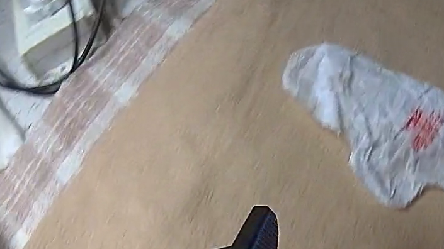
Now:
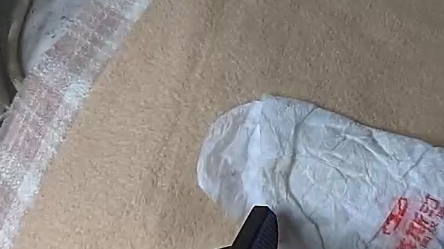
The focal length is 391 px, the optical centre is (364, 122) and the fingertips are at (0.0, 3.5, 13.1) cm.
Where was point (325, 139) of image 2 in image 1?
[369, 69]
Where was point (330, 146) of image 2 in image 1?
[373, 73]
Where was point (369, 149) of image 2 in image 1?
[397, 79]
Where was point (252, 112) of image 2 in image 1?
[319, 49]
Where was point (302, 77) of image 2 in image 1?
[349, 35]
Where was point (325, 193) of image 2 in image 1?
[373, 97]
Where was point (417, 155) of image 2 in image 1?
[426, 88]
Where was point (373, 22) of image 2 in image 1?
[395, 8]
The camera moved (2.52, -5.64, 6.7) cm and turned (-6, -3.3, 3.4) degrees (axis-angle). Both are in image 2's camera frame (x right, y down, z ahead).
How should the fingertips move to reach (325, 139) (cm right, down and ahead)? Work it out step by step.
In image 1: (369, 69)
Lens distortion: small
Without the rotation = (369, 69) rotated by (6, 3.3, -3.4) degrees = (387, 26)
Shift in y = 26 - 139 = -113 px
Pixels from centre = 26 - 122 = -96 px
Depth = (focal length * move down - pixels from centre * move ahead) / shift = (391 * (-5.64) - (-96) * 6.7) / (-113) = (-2205.24 - (-643.2)) / (-113) = -1562.04 / (-113) = 13.8 cm
Right of the camera = (x - centre x) * depth / focal length = (325 - 364) * 13.8 / 391 = -1.4 cm
Down from the camera = (y - centre y) * depth / focal length = (139 - 122) * 13.8 / 391 = 0.6 cm
Offset = (right, down, depth) - fingertips = (-1.4, 0.6, 13.8) - (0.0, 3.5, 13.1) = (-1.4, -2.9, 0.7) cm
Would the fingertips close on that exact spot? no
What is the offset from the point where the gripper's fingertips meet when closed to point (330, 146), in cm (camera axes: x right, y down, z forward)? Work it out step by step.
In image 1: (373, 73)
Lens distortion: small
Without the rotation = (373, 73) rotated by (6, 3.3, -3.4) degrees = (392, 29)
Shift in y = 29 - 146 = -117 px
Pixels from centre = 29 - 122 = -93 px
Depth = (focal length * move down - pixels from centre * move ahead) / shift = (391 * (-5.64) - (-93) * 6.7) / (-117) = (-2205.24 - (-623.1)) / (-117) = -1582.14 / (-117) = 13.5 cm
Right of the camera = (x - centre x) * depth / focal length = (330 - 364) * 13.5 / 391 = -1.2 cm
Down from the camera = (y - centre y) * depth / focal length = (146 - 122) * 13.5 / 391 = 0.8 cm
Offset = (right, down, depth) - fingertips = (-1.2, 0.8, 13.5) - (0.0, 3.5, 13.1) = (-1.2, -2.7, 0.4) cm
Would the fingertips close on that exact spot? no
